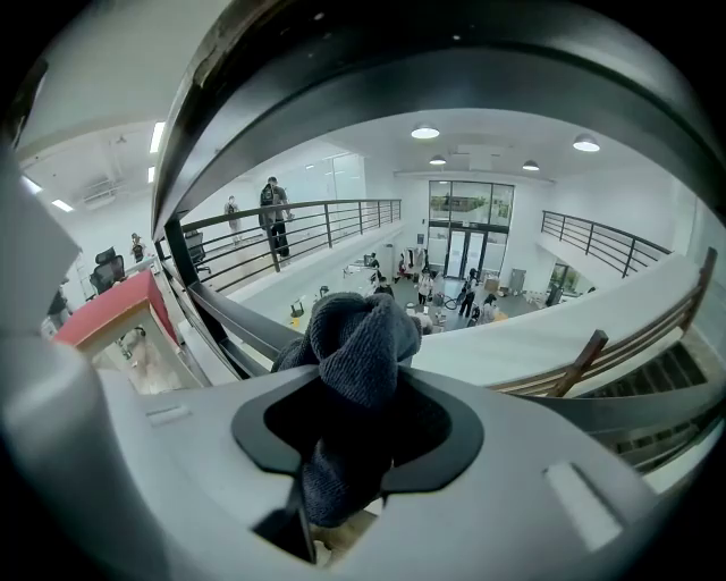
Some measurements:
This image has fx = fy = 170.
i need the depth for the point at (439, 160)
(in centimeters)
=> Around 408.8cm.
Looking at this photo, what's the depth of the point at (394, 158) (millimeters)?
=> The depth is 4955mm.
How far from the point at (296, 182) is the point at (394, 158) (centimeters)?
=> They're about 333.6cm apart.
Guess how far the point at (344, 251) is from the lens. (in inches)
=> It's about 122.5in away.
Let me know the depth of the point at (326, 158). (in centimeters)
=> Approximately 417.6cm.
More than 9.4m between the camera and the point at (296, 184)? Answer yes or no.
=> no
